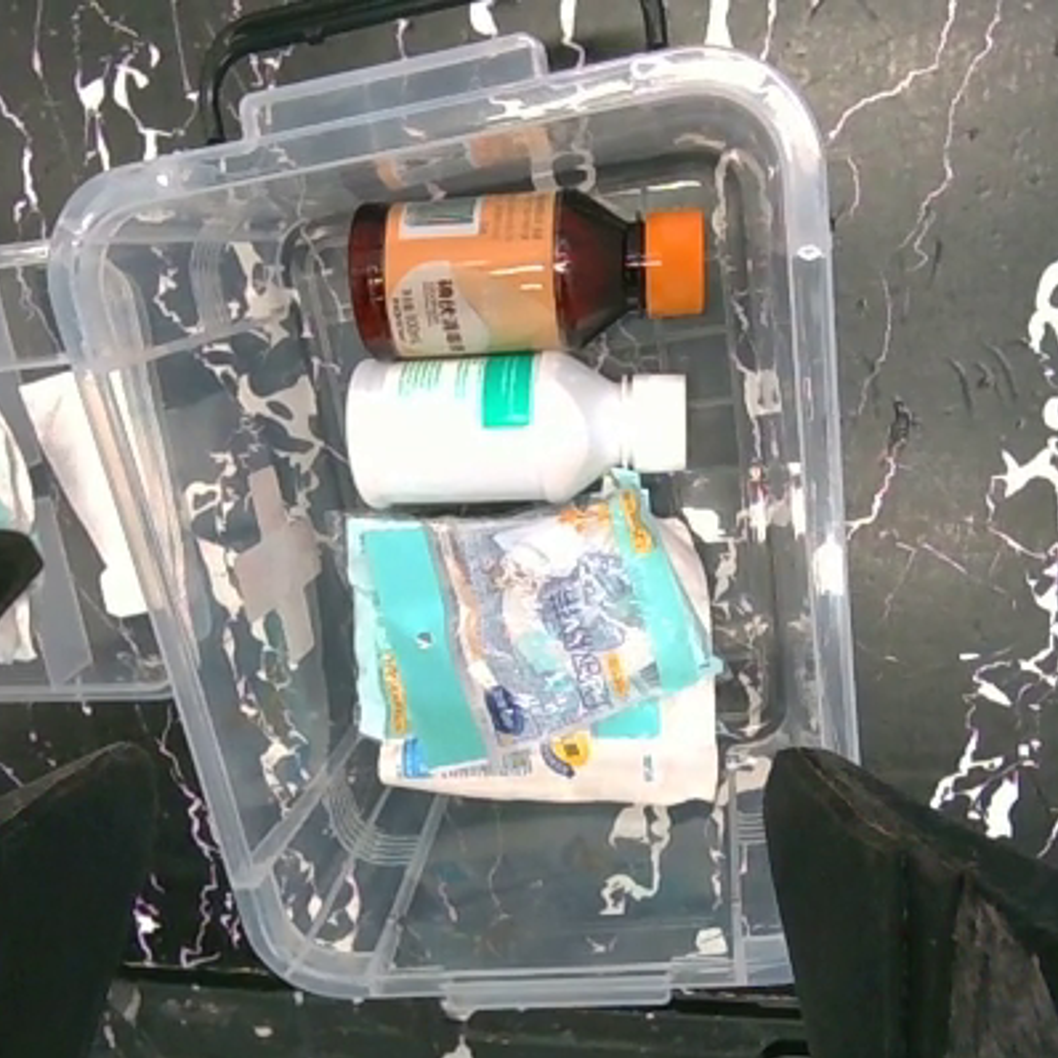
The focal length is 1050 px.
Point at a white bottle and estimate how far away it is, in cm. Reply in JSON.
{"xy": [503, 426], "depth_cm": 30.2}
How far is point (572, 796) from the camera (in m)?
0.345
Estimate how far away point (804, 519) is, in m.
0.224
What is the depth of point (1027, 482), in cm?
32.9
